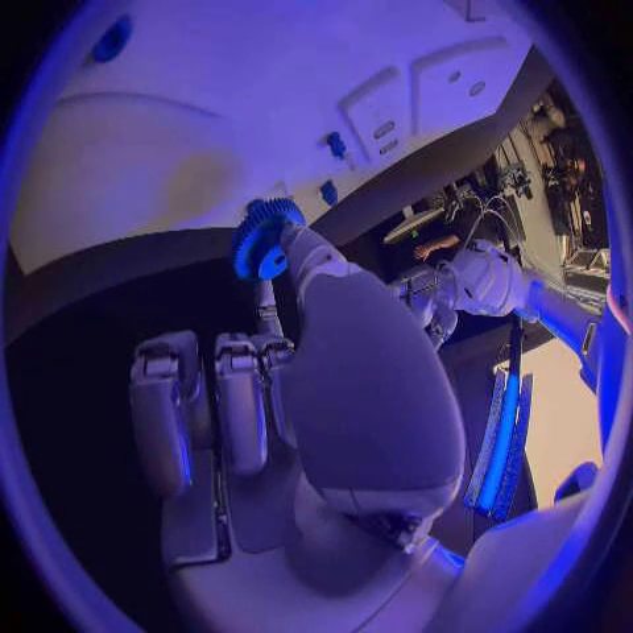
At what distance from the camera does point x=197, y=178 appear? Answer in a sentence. Looking through the camera, point x=197, y=178 is about 10.5 centimetres away.
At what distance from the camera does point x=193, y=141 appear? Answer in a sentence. Looking through the camera, point x=193, y=141 is about 7.6 centimetres away.
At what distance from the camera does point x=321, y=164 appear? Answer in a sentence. Looking through the camera, point x=321, y=164 is about 17.0 centimetres away.
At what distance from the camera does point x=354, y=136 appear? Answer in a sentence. Looking through the camera, point x=354, y=136 is about 14.3 centimetres away.
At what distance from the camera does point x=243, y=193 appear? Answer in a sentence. Looking through the camera, point x=243, y=193 is about 15.4 centimetres away.
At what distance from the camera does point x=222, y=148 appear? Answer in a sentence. Looking through the camera, point x=222, y=148 is about 9.5 centimetres away.
